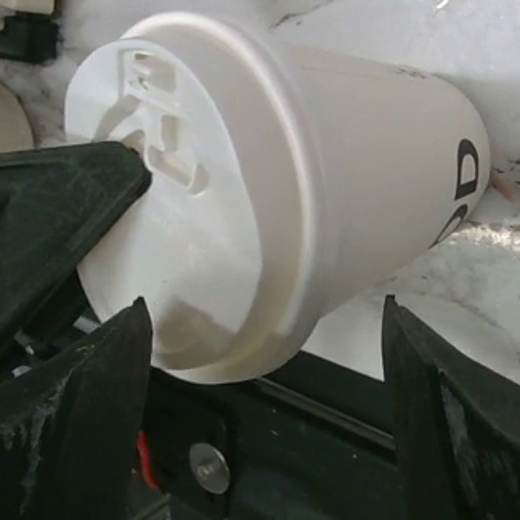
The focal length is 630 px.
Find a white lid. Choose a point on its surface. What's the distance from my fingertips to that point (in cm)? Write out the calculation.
Where the fingertips would meet: at (265, 324), depth ≈ 14.9 cm
White lid: at (214, 246), depth ≈ 13.5 cm
Ahead = object depth - fingertip depth = 13.5 - 14.9 = -1.4 cm
Right of the fingertips ≈ -1.0 cm
Down from the fingertips ≈ -1.8 cm
Total distance = √(ahead² + right² + down²) = √((-1.4)² + (-1.0)² + (-1.8)²) = 2.5 cm
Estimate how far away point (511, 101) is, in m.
0.211
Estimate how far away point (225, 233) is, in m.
0.132
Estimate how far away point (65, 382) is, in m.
0.098
